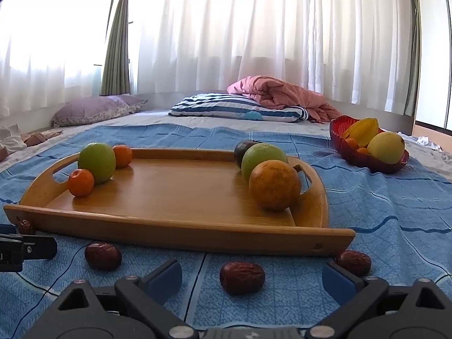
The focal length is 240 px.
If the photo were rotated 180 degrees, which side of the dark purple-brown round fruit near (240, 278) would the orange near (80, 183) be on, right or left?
right
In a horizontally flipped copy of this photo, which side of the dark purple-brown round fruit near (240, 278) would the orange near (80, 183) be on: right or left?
right
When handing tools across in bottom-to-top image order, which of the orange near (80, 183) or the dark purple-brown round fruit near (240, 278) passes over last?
the orange
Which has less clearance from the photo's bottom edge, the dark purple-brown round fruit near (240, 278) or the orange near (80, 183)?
the dark purple-brown round fruit
